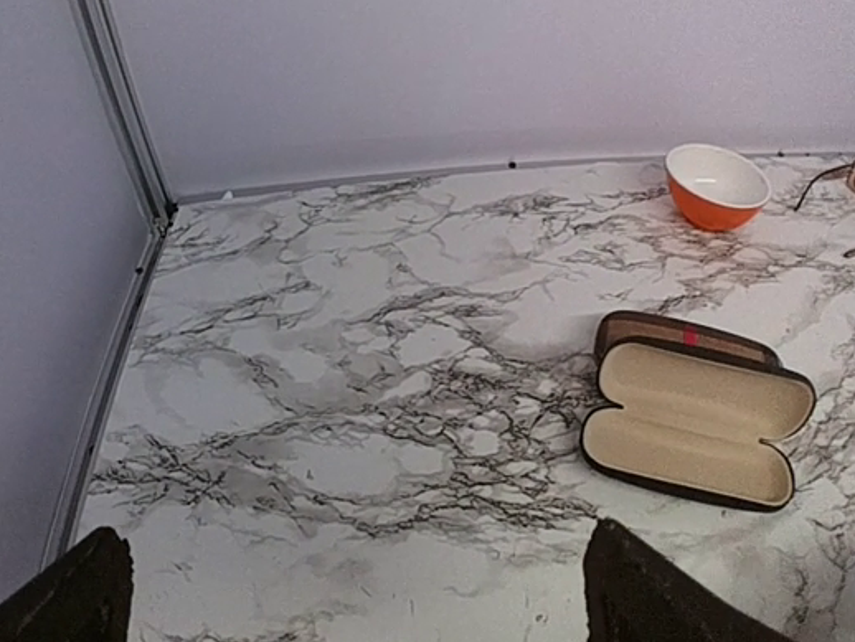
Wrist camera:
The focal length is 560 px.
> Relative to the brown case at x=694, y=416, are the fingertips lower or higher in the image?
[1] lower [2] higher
[1] lower
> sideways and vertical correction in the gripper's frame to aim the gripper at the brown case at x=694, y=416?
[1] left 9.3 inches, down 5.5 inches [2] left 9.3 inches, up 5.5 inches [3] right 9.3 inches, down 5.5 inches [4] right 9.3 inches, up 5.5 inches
[3] right 9.3 inches, down 5.5 inches
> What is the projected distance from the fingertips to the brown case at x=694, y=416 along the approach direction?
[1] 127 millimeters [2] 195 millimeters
[2] 195 millimeters
